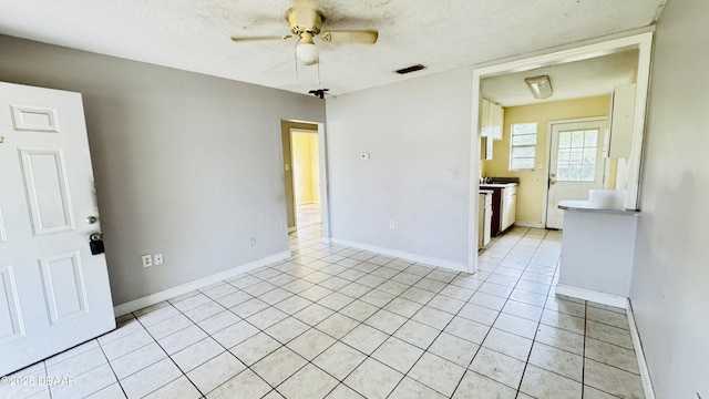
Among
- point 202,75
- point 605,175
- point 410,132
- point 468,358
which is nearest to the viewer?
point 468,358

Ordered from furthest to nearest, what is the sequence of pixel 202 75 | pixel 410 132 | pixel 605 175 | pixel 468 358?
1. pixel 605 175
2. pixel 410 132
3. pixel 202 75
4. pixel 468 358

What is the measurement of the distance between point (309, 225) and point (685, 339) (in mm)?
5602

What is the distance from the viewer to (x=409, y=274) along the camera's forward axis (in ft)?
11.4

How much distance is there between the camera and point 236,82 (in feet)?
11.1

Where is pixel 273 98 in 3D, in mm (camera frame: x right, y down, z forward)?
(-1076, -1340, 3781)

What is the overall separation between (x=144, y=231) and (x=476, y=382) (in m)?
3.10

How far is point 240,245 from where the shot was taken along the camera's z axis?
11.7ft

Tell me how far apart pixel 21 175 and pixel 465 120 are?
151 inches

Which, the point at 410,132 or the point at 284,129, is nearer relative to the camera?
the point at 410,132

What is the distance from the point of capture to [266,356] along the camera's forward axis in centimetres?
206

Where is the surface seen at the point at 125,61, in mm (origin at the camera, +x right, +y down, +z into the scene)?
(-2086, -1258, 2609)

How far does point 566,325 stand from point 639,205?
46.1 inches

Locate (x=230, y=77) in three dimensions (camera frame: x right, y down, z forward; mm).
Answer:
(-1408, -1396, 3262)

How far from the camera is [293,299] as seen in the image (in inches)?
114

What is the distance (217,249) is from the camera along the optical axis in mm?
3357

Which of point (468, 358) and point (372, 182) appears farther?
point (372, 182)

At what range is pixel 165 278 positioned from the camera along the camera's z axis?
9.75ft

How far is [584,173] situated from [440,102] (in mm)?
3495

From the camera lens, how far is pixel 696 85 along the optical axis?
1.29 m

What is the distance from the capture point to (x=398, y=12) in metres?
1.96

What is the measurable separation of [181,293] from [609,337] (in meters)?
3.90
